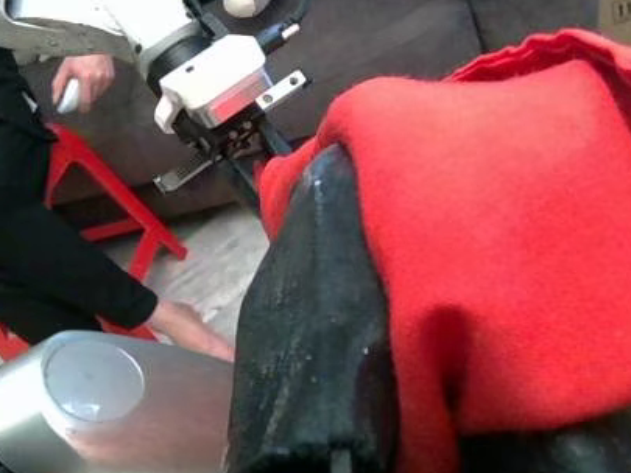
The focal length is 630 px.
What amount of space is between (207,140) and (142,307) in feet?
2.302

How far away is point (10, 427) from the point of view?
32.8cm

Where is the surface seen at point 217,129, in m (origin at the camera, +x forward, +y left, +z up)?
(0.350, 0.055, 0.060)

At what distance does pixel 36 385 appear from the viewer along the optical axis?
33.2 centimetres

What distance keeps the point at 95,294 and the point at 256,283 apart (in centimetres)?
95.5

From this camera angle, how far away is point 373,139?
0.067 metres

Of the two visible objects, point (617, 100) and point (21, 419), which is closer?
point (617, 100)

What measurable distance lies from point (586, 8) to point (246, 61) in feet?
2.801

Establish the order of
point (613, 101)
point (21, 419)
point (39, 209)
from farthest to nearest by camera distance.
point (39, 209) > point (21, 419) > point (613, 101)

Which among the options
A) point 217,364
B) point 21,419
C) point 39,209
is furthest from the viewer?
point 39,209

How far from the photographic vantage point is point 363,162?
0.067 m

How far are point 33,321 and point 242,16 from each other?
589 mm

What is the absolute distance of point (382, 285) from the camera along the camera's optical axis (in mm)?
66

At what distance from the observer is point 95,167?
1.210 meters

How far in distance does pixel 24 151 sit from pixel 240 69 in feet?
2.590

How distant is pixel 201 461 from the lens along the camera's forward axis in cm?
37.9

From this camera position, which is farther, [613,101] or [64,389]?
[64,389]

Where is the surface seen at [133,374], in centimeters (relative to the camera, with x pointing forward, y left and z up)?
(36.2, 10.2, -7.7)

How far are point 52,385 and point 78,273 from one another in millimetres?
663

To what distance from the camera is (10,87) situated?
1.039 meters

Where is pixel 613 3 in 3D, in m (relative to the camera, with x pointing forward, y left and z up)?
(1.144, -0.555, 0.435)

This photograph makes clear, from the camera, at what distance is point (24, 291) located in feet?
3.101

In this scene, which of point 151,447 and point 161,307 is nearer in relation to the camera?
point 151,447
